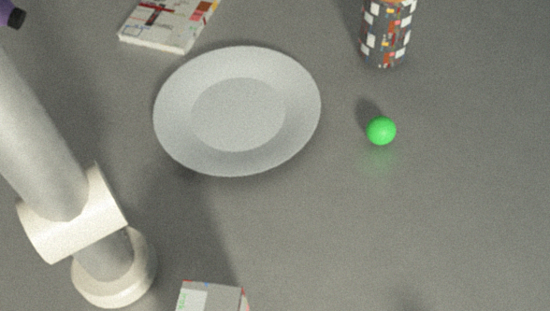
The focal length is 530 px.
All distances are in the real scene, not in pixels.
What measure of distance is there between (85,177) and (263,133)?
328mm

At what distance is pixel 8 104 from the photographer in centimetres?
39.4

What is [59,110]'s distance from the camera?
2.782 ft

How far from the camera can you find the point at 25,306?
2.189ft

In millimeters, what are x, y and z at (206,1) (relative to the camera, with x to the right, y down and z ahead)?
(-126, -283, 956)

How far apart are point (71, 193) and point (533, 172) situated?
0.602 metres

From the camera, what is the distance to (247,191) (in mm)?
744

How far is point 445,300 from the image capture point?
0.644 metres

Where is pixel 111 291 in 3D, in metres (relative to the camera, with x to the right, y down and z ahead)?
(-0.196, 0.164, 0.636)

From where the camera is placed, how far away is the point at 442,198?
0.722m

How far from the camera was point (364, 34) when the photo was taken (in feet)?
2.699

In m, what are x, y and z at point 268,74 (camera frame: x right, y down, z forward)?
(-0.010, -0.133, 0.856)

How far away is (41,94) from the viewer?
2.853 ft

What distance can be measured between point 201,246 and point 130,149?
0.659 ft

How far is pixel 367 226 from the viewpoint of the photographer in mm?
704
